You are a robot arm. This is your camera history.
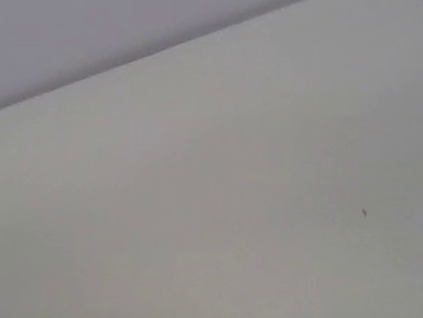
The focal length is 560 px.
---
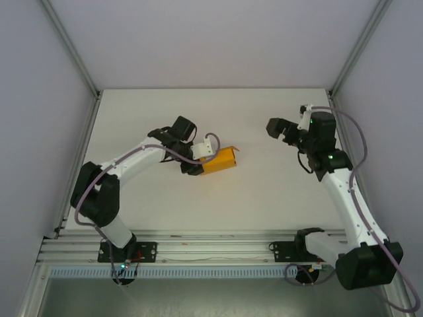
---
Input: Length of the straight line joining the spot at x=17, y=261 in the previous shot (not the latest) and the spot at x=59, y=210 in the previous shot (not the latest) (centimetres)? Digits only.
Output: 6.3
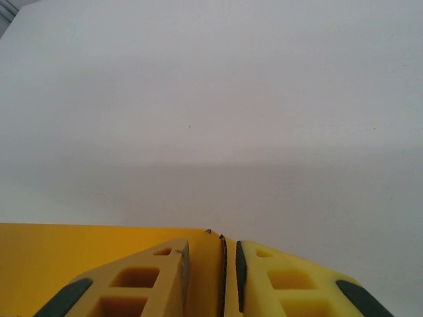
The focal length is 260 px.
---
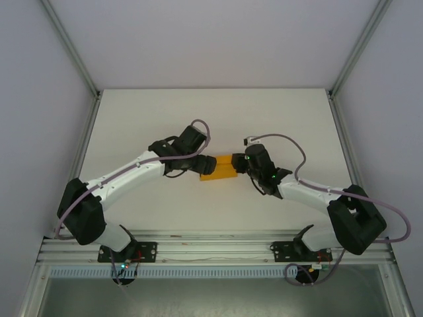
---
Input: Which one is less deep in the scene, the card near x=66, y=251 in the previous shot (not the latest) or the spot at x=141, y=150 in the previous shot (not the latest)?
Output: card near x=66, y=251 in the previous shot (not the latest)
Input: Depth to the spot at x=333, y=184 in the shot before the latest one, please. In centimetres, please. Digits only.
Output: 18.7
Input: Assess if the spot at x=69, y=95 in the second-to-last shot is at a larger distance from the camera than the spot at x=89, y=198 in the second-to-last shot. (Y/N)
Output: Y
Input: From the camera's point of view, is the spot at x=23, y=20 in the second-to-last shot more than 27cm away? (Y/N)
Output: Y
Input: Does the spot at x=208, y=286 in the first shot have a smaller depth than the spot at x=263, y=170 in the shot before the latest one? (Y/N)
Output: N
